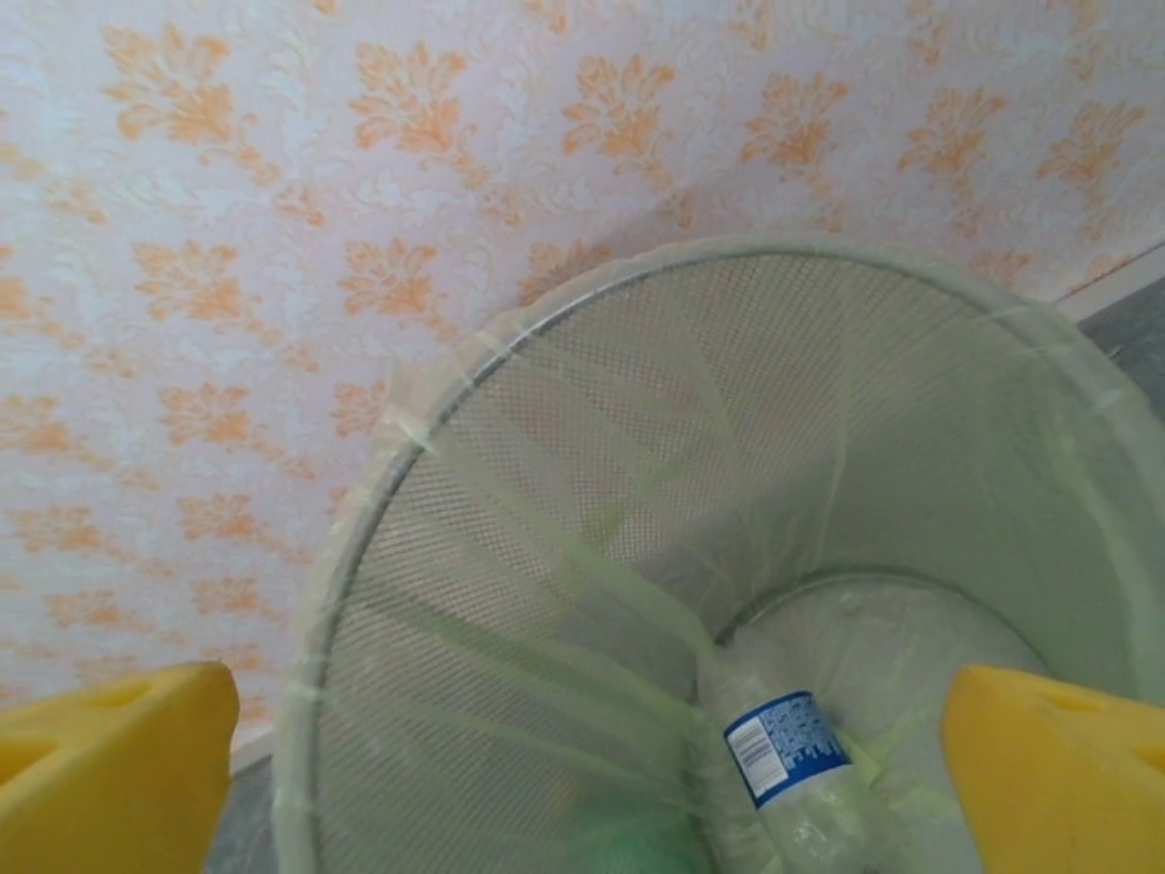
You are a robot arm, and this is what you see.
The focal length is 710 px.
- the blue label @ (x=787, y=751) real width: 55 mm
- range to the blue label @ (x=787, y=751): 370 mm
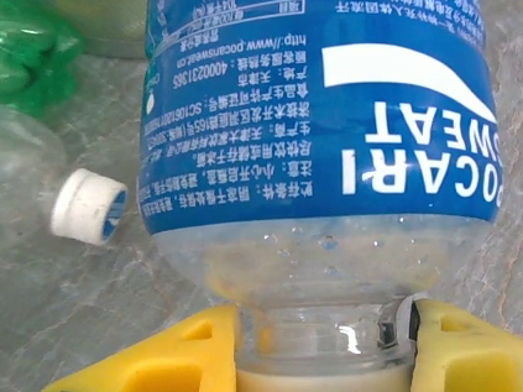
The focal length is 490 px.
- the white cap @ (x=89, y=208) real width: 27 mm
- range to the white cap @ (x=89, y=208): 207 mm
